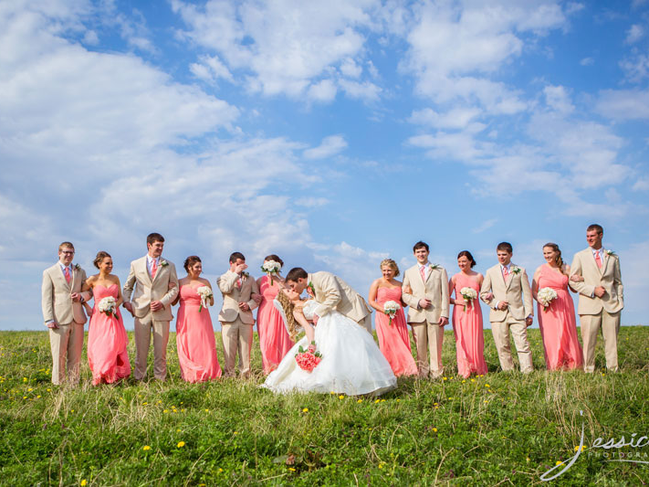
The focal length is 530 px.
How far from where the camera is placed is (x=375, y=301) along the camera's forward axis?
12.3 metres

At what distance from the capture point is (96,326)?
11673 mm

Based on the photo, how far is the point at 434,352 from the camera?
467 inches

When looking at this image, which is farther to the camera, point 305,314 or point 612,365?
point 612,365

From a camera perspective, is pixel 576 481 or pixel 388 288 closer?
pixel 576 481

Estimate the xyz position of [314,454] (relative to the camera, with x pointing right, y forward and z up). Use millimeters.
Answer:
(-125, 6610, -2633)

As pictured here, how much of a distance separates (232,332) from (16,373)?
5.76 metres

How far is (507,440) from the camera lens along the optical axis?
22.8 ft

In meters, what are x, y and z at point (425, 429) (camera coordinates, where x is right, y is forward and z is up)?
(1.38, 7.20, -2.54)

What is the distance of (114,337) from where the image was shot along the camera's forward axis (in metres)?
11.5

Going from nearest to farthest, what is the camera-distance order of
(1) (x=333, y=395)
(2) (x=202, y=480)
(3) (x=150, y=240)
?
(2) (x=202, y=480), (1) (x=333, y=395), (3) (x=150, y=240)

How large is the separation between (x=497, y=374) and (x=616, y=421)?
12.6 ft

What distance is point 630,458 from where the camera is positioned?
670 centimetres

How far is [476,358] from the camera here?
1207cm

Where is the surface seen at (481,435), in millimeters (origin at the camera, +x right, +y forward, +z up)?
(2073, 6972, -2533)

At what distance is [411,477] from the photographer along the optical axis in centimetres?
591

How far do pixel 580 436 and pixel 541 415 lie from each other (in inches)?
31.6

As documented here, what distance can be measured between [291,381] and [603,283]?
7.71 meters

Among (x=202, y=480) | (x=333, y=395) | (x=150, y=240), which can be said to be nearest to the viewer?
(x=202, y=480)

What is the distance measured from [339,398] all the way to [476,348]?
5.07 m

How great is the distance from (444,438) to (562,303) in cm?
665

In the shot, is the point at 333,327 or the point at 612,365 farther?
the point at 612,365

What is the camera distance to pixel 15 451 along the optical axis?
681cm
